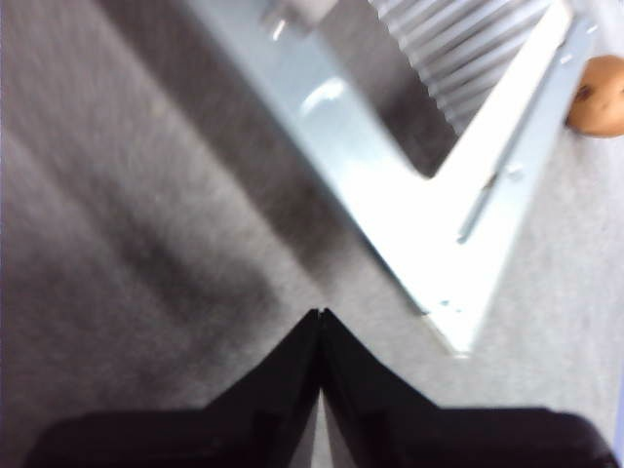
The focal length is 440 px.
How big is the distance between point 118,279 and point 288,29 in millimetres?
79

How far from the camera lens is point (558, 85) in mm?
232

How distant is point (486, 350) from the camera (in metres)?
0.226

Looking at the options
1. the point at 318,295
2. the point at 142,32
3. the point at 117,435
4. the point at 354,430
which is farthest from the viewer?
the point at 318,295

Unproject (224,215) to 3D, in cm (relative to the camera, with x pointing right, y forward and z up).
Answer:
(-3.0, 14.1, 0.6)

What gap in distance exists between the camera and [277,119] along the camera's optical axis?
109 millimetres

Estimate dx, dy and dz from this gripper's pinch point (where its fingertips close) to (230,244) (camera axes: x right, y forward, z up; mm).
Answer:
(-29, 17, 27)

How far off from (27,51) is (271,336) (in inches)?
4.12

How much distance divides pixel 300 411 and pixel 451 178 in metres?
0.097

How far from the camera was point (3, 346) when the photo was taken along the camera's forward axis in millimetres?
98

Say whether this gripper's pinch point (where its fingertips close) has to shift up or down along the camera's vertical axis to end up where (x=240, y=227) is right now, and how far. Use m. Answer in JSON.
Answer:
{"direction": "up", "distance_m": 0.032}

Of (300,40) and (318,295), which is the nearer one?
(300,40)

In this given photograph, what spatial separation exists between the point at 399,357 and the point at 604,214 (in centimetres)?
31.5

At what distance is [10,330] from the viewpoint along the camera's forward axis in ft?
0.327

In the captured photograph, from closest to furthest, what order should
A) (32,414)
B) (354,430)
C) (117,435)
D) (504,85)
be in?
(117,435) < (354,430) < (32,414) < (504,85)

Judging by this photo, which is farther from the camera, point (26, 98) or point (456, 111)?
point (456, 111)

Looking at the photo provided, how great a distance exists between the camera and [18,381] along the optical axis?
0.099 metres

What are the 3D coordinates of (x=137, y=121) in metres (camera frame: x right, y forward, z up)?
(-0.053, 0.129, 0.033)

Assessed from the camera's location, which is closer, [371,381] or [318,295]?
[371,381]

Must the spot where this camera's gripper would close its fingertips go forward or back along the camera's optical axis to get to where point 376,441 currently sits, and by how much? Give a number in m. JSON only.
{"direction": "back", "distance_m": 0.064}

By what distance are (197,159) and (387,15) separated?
5.66 inches

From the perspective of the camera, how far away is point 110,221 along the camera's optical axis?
11.9 centimetres

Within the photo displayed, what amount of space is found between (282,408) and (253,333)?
6.2 centimetres

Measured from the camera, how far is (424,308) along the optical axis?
12.5cm

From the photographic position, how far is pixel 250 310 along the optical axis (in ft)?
0.460

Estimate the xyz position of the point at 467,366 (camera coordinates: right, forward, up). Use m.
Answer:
(0.071, 0.213, -0.063)

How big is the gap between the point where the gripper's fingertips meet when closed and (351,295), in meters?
0.048
